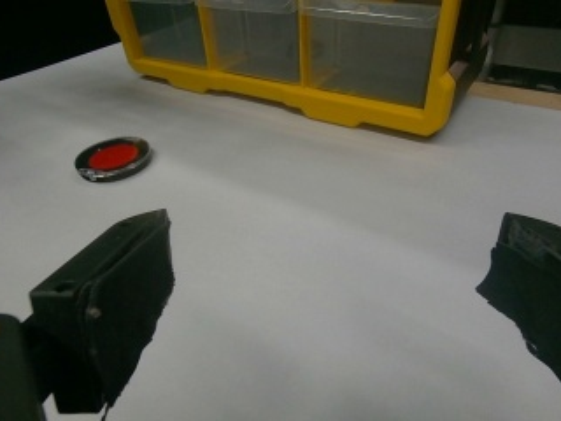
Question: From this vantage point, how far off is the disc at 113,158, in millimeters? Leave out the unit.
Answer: 322

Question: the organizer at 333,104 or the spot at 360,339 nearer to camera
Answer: spot at 360,339

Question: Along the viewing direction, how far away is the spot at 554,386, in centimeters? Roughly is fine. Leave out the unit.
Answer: 16

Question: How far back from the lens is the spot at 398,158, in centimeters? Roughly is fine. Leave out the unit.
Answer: 30

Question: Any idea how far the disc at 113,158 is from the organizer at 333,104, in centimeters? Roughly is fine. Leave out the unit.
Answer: 20

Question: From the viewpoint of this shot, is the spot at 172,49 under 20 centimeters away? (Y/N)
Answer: N

